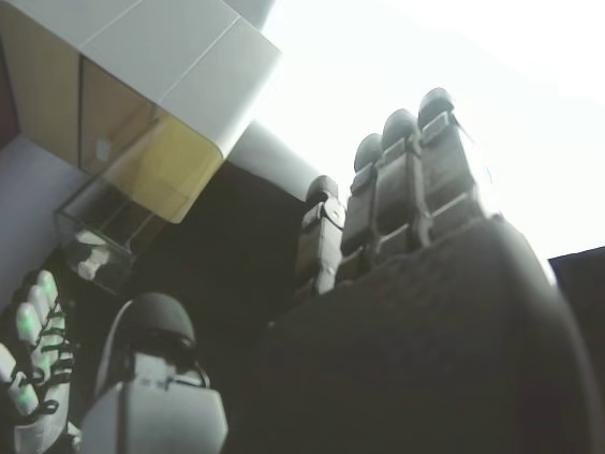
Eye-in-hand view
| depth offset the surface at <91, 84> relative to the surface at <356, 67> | -218 mm |
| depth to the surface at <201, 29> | 271 mm |
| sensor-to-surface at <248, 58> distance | 283 mm |
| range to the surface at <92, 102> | 258 mm |
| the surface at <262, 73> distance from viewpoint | 285 mm |
